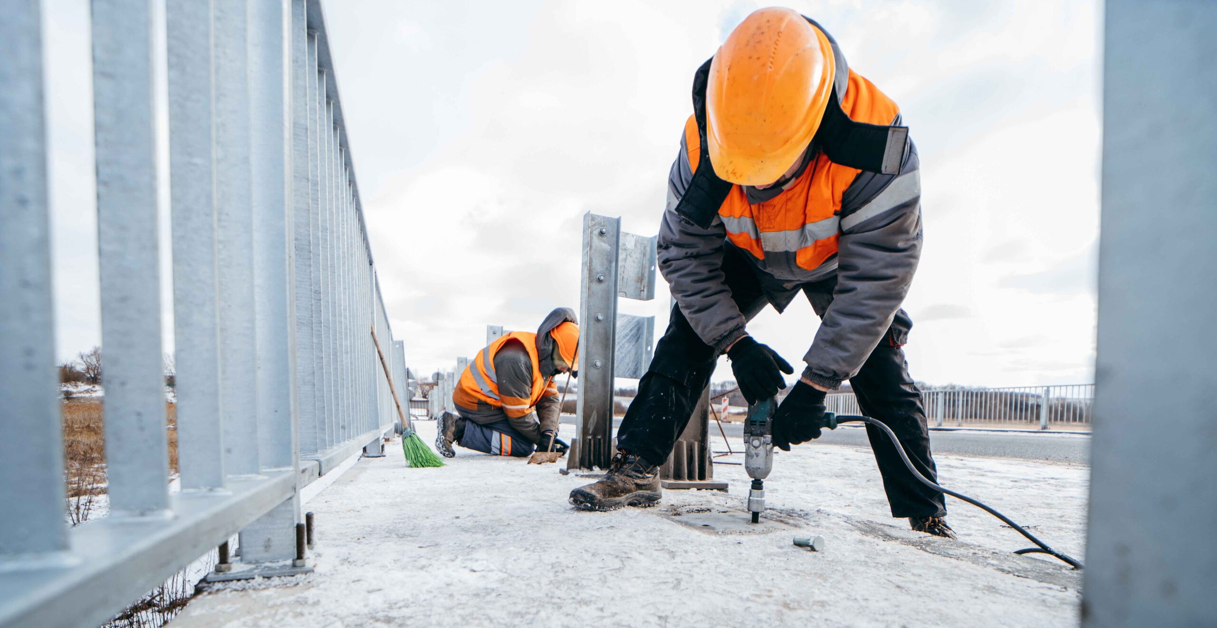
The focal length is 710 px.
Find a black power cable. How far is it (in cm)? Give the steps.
Pixel: (959, 496)
Opposite edges: (825, 413), (1078, 568)
Apparent span = √((1078 − 825)² + (568 − 413)²) = 297 px
Actual span ≈ 66.2 cm
Depth = focal length × actual span / apparent span = 710 × 66.2 / 297 = 158.3 cm
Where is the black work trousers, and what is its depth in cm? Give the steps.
Pixel: (868, 386)
Opposite edges: (651, 362), (926, 427)
Apparent span = √((926 − 651)² + (427 − 362)²) = 283 px
Actual span ≈ 70.3 cm
Depth = focal length × actual span / apparent span = 710 × 70.3 / 283 = 176.4 cm
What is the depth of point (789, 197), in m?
1.541
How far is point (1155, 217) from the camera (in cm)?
61.4
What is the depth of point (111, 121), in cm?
75.4
